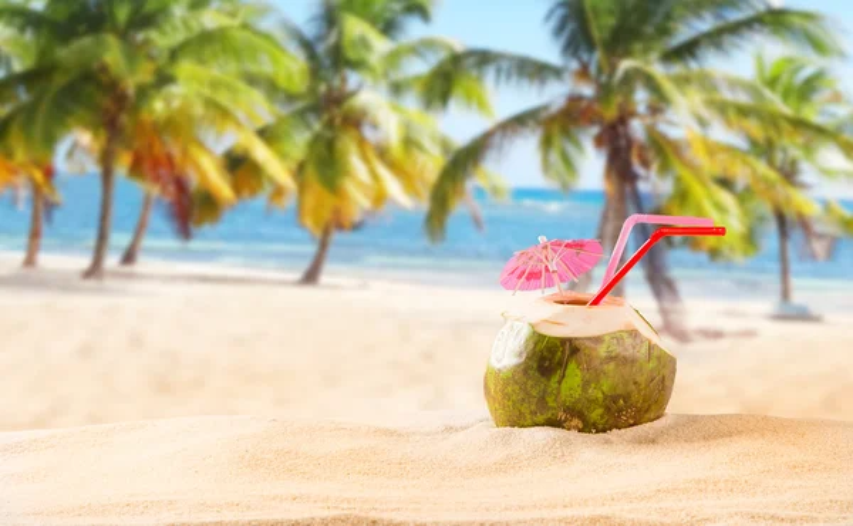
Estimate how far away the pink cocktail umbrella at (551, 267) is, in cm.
129.1
